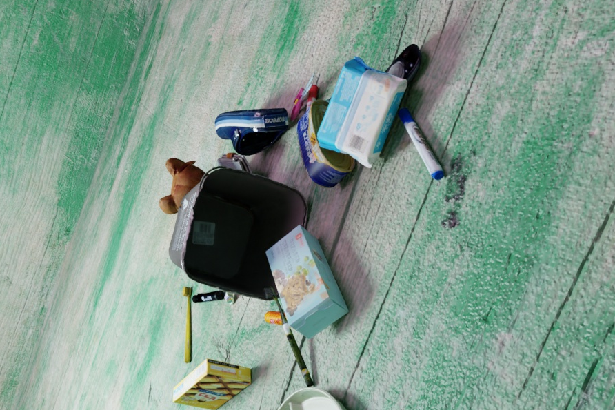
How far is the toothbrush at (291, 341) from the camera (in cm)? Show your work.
Edge pixels: (268, 287), (309, 386)
Real span across the view ≈ 16.5 cm
Apparent span = √((309 - 268)² + (386 - 287)²) = 107 px
Focal length ≈ 630 px
Distance = focal length × real span / apparent span = 630 × 16.5 / 107 = 97.1 cm
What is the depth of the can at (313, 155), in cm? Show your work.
Edge pixels: (306, 107), (340, 182)
Real span across the view ≈ 13.1 cm
Apparent span = √((340 - 306)² + (182 - 107)²) = 82 px
Distance = focal length × real span / apparent span = 630 × 13.1 / 82 = 100.6 cm
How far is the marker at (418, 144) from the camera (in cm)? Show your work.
Edge pixels: (401, 107), (440, 179)
Real span across the view ≈ 10.9 cm
Apparent span = √((440 - 401)² + (179 - 107)²) = 82 px
Distance = focal length × real span / apparent span = 630 × 10.9 / 82 = 83.7 cm
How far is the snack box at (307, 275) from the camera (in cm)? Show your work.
Edge pixels: (285, 235), (325, 328)
Real span across the view ≈ 15.4 cm
Apparent span = √((325 - 285)² + (328 - 235)²) = 101 px
Distance = focal length × real span / apparent span = 630 × 15.4 / 101 = 96.1 cm
